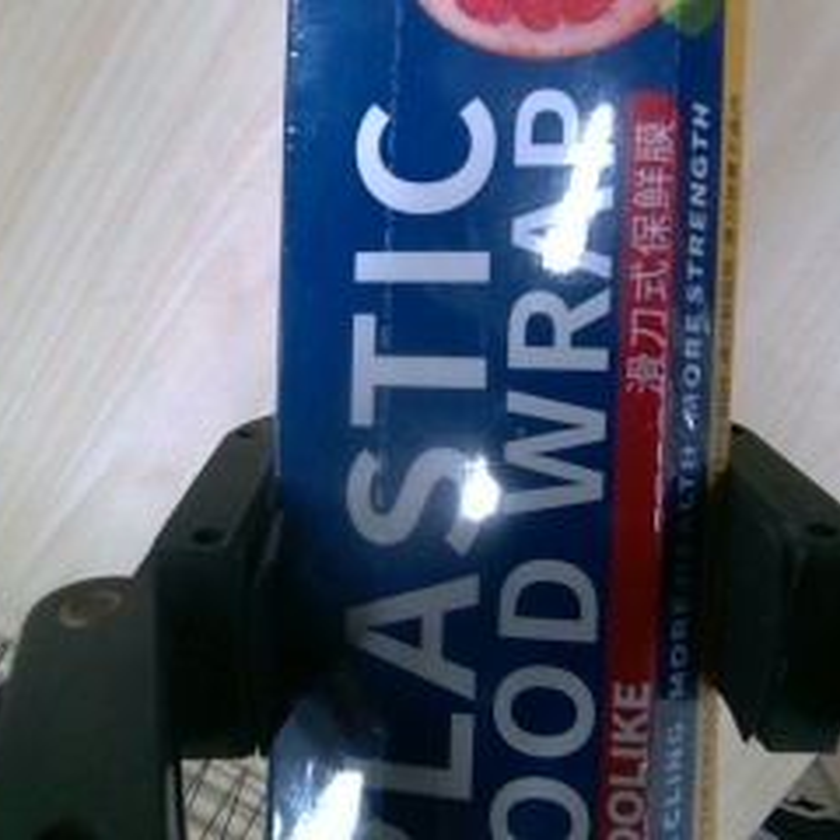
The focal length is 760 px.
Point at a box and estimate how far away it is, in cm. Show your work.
Pixel: (509, 243)
Opposite edges: (282, 414), (726, 423)
Apparent size = √((726 - 282)² + (423 - 414)²) = 444 px
True size ≈ 4.8 cm
Distance from the camera = focal length · true size / apparent size = 760 · 4.8 / 444 = 8.2 cm
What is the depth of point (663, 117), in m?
0.08
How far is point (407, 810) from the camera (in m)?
0.08
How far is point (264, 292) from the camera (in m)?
0.23
